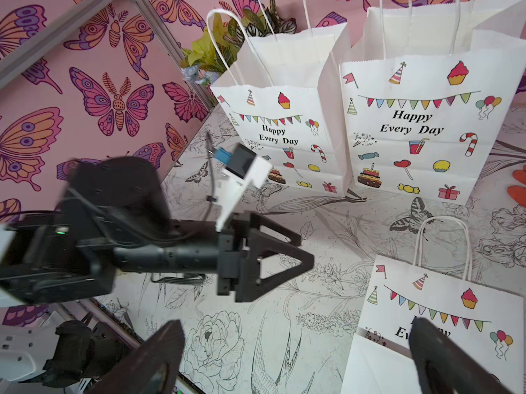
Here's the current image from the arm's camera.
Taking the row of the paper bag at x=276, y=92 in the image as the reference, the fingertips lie below it.
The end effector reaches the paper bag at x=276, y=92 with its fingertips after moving 1.2 inches to the left, 2.5 inches up and 12.6 inches forward.
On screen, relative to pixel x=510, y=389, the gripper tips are higher.
